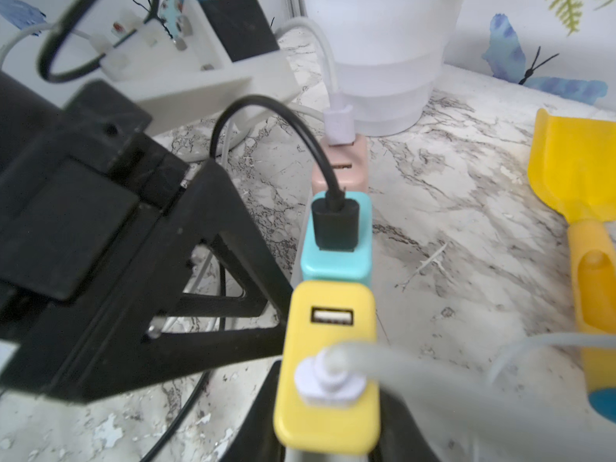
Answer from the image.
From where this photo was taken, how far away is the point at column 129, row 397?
About 15.0cm.
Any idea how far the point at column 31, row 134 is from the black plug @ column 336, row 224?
About 8.0cm.
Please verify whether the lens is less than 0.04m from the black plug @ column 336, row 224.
No.
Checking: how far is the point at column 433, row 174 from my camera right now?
About 21.1cm.
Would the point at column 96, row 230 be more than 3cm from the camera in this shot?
Yes.
